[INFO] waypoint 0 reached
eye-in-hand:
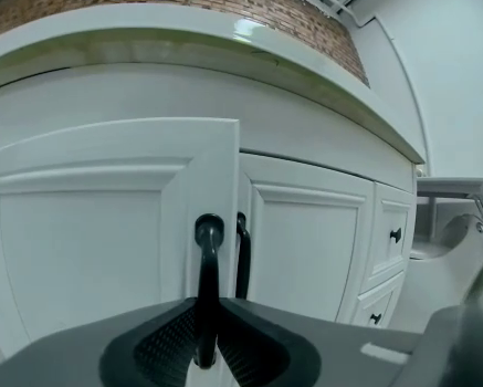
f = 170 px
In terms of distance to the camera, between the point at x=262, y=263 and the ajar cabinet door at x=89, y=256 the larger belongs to the point at x=262, y=263.
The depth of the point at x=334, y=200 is 0.24 m.
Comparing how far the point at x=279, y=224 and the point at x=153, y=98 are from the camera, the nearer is the point at x=153, y=98.
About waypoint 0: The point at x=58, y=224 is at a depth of 0.10 m.
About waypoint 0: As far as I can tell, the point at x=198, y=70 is 0.16 m from the camera.
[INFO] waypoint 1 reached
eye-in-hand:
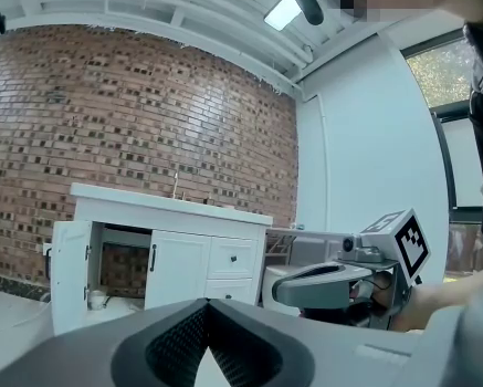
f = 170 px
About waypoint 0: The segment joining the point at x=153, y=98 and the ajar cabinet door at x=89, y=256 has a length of 0.17 m.
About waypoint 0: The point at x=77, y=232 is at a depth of 0.11 m.
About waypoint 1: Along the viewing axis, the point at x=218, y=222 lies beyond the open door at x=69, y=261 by 0.51 m.
